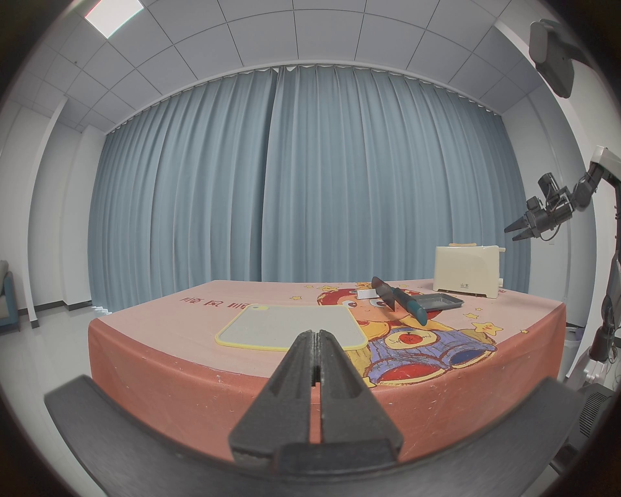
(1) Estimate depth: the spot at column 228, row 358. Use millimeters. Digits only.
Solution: 197
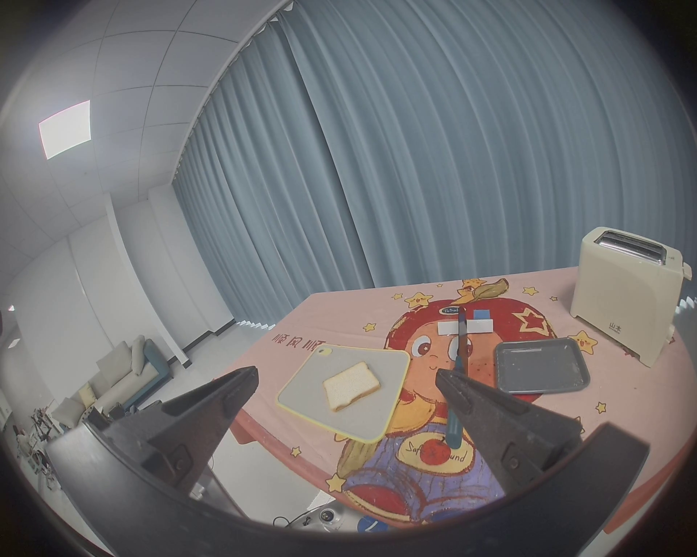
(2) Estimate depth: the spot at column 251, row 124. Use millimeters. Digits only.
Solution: 1168
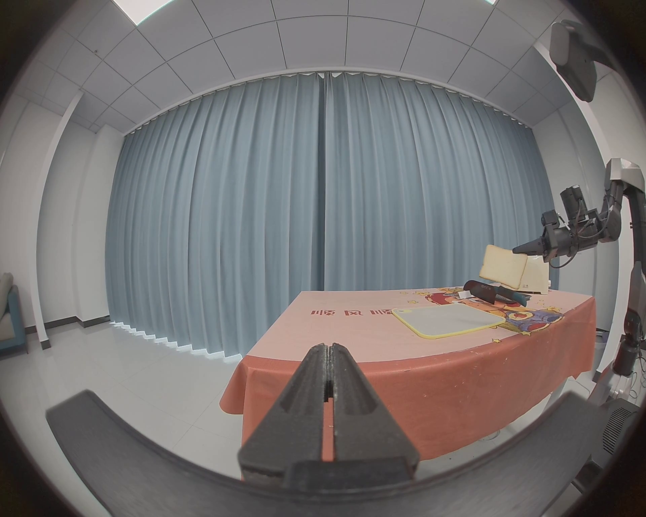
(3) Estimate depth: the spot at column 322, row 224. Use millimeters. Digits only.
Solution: 1290
